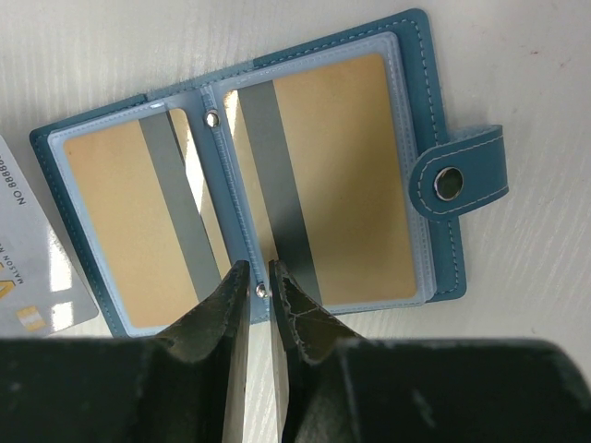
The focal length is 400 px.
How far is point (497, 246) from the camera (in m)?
0.146
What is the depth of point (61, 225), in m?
0.182
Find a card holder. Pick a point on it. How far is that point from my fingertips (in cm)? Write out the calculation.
Where the fingertips would meet: pixel (257, 267), depth ≈ 15.0 cm
Card holder: pixel (287, 159), depth ≈ 13.9 cm
Ahead = object depth − fingertip depth = 13.9 − 15.0 = -1.1 cm
Right of the fingertips ≈ 1.0 cm
Down from the fingertips ≈ -3.9 cm
Straight-line distance = √(ahead² + right² + down²) = √((-1.1)² + 1.0² + (-3.9)²) = 4.2 cm
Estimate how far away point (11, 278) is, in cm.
16.4
